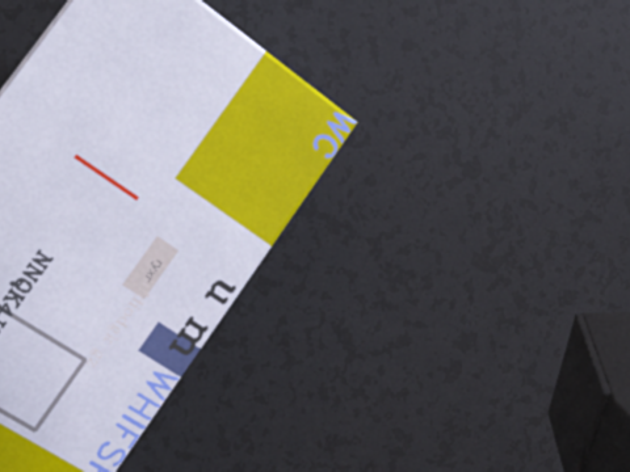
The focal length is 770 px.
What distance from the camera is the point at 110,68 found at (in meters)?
0.129

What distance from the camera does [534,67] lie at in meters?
0.202

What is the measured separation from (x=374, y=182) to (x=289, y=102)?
2.39 inches

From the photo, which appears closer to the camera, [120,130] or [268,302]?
[120,130]

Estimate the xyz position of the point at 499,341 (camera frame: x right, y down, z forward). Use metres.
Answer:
(0.049, 0.028, 0.204)

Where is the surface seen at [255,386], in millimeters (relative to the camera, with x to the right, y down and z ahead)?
(-15, 37, 189)

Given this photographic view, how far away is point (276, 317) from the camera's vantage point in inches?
7.43

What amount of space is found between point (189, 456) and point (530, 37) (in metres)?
0.137

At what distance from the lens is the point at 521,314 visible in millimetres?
205

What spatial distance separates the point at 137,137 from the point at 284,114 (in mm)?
26

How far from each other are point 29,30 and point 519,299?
0.450ft

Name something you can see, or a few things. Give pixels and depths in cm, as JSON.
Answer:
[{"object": "box", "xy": [109, 222], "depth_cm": 13.0}]

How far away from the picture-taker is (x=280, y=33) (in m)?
0.185

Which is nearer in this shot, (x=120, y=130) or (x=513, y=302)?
(x=120, y=130)

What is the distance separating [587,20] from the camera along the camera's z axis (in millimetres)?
205

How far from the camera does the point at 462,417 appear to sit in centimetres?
20.2

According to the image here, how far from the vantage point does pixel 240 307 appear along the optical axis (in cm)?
18.7
